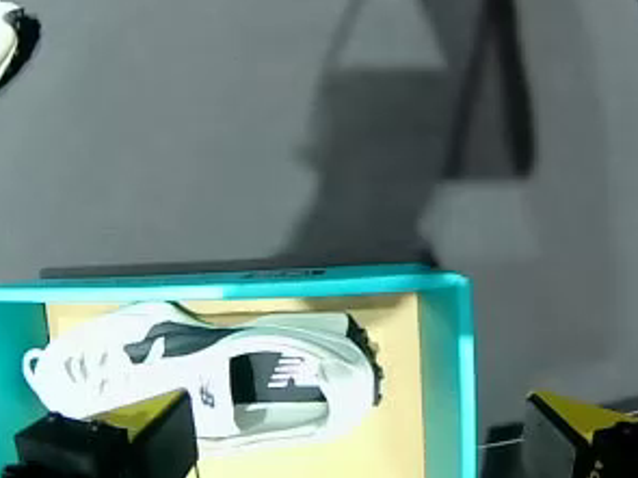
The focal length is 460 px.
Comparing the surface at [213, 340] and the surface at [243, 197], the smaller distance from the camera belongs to the surface at [213, 340].
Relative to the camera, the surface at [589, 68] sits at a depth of 375 mm.
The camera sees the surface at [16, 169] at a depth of 404 mm.
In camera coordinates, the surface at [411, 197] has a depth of 382 mm.
